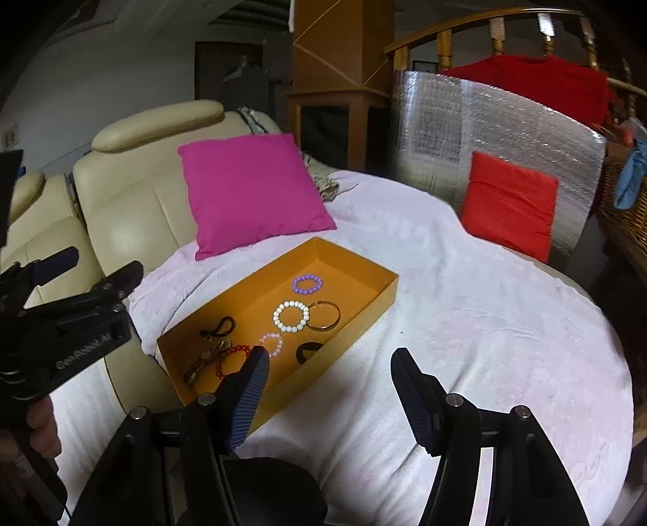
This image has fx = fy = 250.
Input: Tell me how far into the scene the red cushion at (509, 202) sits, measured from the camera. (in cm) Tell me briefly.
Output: Looks like 72.2 centimetres.
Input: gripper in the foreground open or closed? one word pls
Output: Open
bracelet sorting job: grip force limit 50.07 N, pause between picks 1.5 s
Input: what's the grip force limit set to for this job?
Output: 50.07 N
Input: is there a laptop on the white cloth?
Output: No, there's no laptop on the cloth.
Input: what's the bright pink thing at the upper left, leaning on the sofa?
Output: a pink cushion
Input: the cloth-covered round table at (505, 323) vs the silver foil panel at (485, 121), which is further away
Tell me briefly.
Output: The silver foil panel, by depth.
